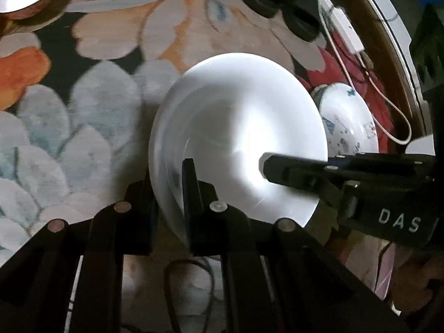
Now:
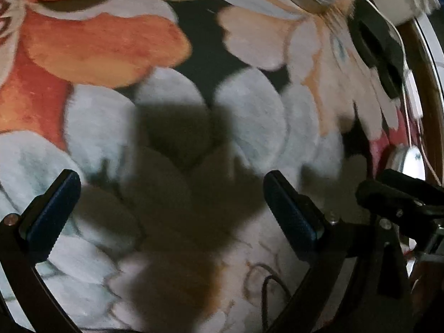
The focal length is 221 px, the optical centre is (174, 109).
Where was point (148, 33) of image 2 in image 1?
[21, 63]
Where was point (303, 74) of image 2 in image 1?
[161, 49]
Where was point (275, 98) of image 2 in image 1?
[127, 79]
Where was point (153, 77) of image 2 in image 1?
[26, 94]
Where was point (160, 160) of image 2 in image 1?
[38, 152]
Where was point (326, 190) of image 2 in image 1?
hidden
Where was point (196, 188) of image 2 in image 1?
[66, 167]
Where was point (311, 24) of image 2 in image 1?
out of view
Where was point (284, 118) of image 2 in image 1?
[139, 95]
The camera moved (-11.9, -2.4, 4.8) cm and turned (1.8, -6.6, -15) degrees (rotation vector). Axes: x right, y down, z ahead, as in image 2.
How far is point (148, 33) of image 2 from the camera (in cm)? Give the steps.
Match in image 1: (21, 63)
Lens distortion: too large to triangulate
Estimated depth ~ 19.6 cm
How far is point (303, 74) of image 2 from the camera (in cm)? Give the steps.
Match in image 1: (161, 49)
Lens distortion: too large to triangulate
Estimated depth ~ 22.8 cm
